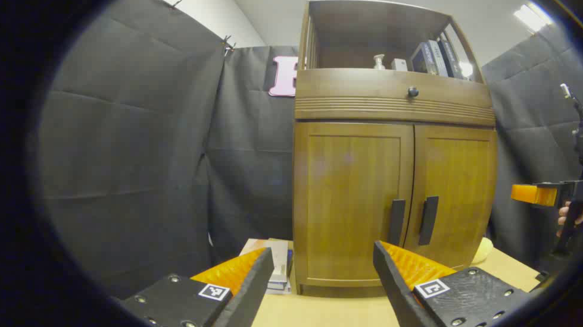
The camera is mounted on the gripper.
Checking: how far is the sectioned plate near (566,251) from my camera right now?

I can't see the sectioned plate here.

Range to the shelf ornament near (379,61)?

601 mm

